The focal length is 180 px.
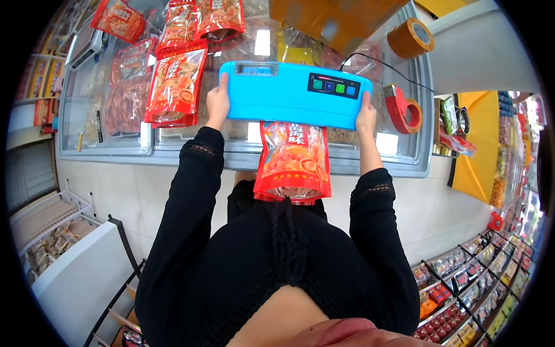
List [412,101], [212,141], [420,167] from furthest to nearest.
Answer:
[420,167] > [412,101] > [212,141]

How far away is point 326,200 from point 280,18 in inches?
78.00

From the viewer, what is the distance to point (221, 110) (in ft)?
1.23

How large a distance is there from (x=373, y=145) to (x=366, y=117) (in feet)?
0.23

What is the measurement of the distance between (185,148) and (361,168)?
1.302 ft

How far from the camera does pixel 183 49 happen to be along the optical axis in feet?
1.25

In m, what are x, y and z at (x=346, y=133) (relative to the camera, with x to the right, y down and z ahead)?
(0.253, -0.137, 0.627)

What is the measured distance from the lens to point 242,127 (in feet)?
1.97

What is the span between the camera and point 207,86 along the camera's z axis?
0.55 m

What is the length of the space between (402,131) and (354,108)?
225mm

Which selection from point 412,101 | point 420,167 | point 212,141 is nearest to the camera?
point 212,141

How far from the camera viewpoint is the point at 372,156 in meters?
0.37

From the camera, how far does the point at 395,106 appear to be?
17.05 inches

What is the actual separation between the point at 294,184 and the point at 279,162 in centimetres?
5.4

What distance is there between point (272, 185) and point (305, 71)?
0.26 metres

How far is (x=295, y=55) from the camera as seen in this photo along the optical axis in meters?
0.60

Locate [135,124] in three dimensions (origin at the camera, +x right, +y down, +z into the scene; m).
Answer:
(-0.607, -0.196, 0.554)

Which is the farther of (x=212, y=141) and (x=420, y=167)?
(x=420, y=167)

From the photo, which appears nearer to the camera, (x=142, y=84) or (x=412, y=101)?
(x=412, y=101)

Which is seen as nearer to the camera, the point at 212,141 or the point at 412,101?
the point at 212,141

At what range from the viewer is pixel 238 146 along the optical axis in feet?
1.62

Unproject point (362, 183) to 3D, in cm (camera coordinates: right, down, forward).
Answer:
(18.7, 2.9, 36.9)

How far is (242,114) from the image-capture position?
16.31 inches
